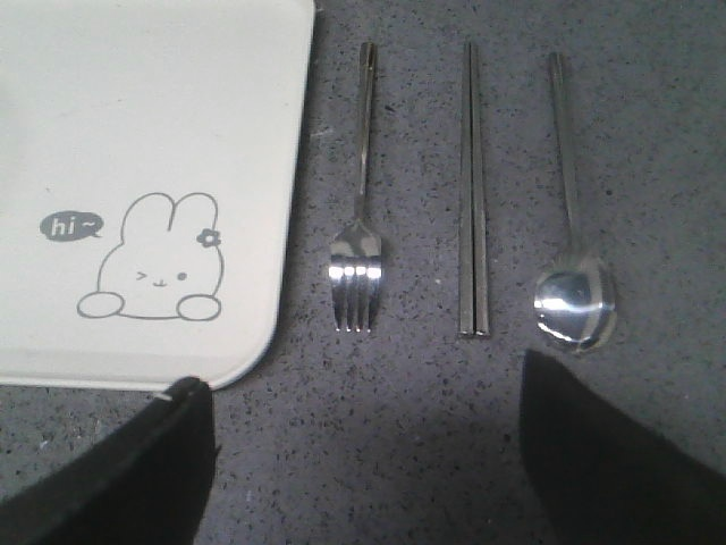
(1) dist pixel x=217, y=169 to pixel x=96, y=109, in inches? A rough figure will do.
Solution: ~3in
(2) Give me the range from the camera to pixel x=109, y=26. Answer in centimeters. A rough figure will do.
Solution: 35cm.
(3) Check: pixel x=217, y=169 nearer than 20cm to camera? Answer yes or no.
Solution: No.
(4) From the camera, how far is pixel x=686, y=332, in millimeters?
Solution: I'd say 252mm.
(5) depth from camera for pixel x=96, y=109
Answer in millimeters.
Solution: Looks like 322mm.
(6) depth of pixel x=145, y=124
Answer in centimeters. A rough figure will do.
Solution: Close to 32cm.
